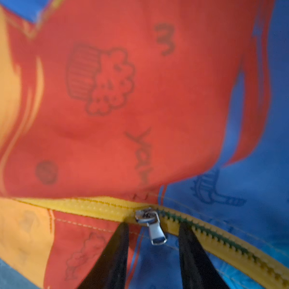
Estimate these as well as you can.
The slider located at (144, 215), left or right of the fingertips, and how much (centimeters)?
left: 0.3cm
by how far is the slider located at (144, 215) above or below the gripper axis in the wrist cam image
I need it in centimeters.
up: 1.3cm
